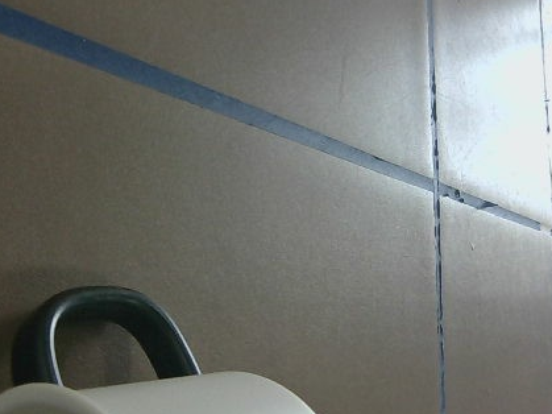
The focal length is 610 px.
* **depth to point (178, 147):** 25.5 cm.
* **point (372, 394) depth estimate:** 37.8 cm.
* **distance from point (268, 211) to point (372, 394):** 14.6 cm.
* **point (252, 198) range from camera:** 29.4 cm.
* **farther one between point (268, 211) and point (439, 255):** Point (439, 255).
* **point (381, 44) vs point (223, 174) farther:** Point (381, 44).
* **est. distance point (252, 198) to point (178, 147):** 5.3 cm.
